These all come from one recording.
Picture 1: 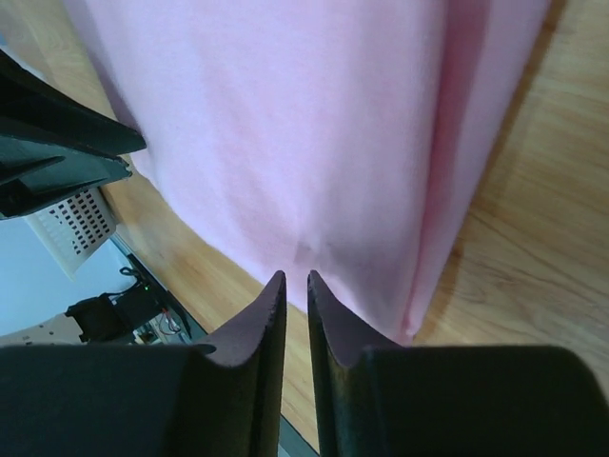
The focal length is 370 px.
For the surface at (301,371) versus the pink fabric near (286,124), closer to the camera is the pink fabric near (286,124).
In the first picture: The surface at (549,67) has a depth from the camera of 7.6 cm.
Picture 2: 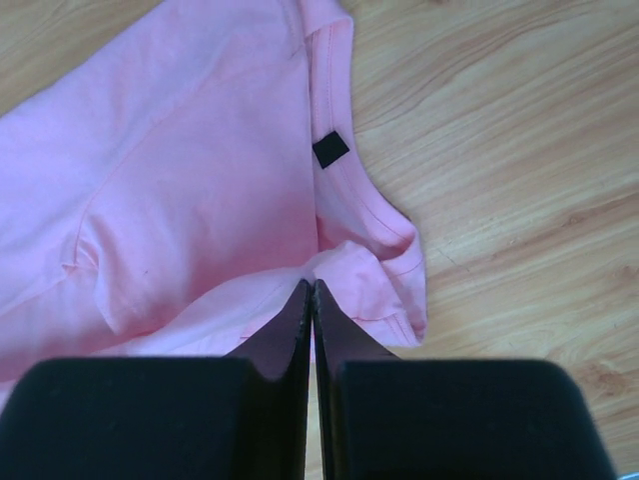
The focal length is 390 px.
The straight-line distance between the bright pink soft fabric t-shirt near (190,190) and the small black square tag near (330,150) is 9.7 cm.
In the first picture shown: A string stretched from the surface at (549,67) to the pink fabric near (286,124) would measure 8.0 cm.
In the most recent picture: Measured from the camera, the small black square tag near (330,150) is 24.1 cm away.
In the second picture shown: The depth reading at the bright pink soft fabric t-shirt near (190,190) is 25.7 cm.
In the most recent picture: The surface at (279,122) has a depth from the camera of 23.9 cm.
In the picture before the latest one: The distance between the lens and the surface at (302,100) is 12.0 cm.
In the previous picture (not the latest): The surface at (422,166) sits 9.8 cm from the camera.
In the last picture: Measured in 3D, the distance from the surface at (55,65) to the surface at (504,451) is 29.2 cm.
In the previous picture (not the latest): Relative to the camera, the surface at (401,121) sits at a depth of 9.4 cm.
